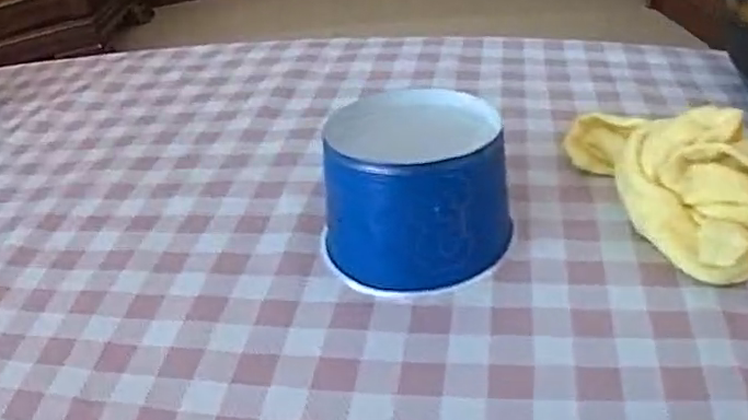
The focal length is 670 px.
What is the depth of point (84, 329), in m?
0.237
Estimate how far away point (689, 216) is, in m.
0.251
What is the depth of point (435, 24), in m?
1.896
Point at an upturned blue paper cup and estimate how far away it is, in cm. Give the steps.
Location: (418, 195)
Edge pixels: (324, 193), (507, 189)
Apparent size = sqrt((507 - 324)^2 + (193 - 189)^2) = 183 px
Physical size: about 6.9 cm
Depth = focal length * physical size / apparent size = 670 * 6.9 / 183 = 25.3 cm
